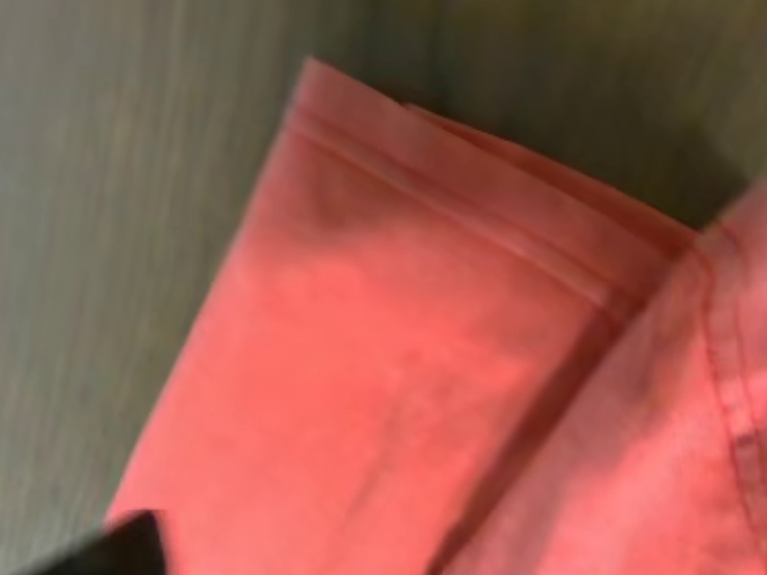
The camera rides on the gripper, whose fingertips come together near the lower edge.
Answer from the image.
Prompt: How far in the gripper's pointing direction does the cloth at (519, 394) lie beyond the fingertips? A rough figure will do. Write numbers in words.
Response: eight centimetres

Prompt: Gripper pointing at the cloth with under 1 centimetre of offset from its axis? Yes or no?
Response: no

